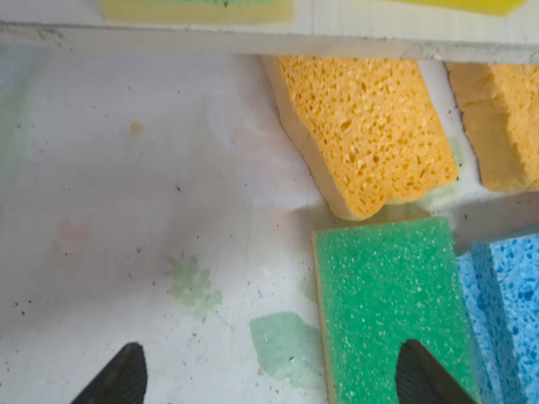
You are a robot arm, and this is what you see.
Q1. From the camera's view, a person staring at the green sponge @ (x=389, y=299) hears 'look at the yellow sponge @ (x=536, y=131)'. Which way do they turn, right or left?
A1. Right.

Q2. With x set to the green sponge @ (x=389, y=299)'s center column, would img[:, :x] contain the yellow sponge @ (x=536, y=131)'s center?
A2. No.

